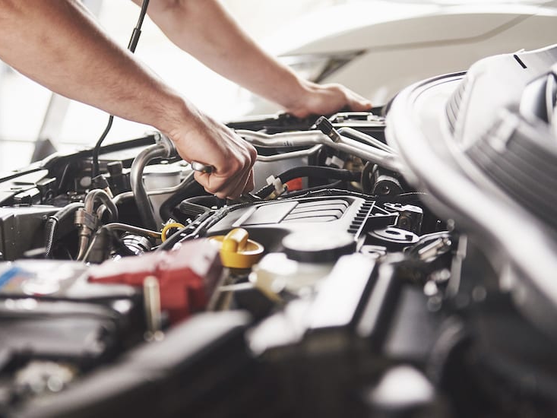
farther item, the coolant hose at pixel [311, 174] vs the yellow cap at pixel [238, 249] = The coolant hose.
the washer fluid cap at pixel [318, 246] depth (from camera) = 1.10 m.
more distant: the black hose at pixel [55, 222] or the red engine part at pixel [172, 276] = The black hose.
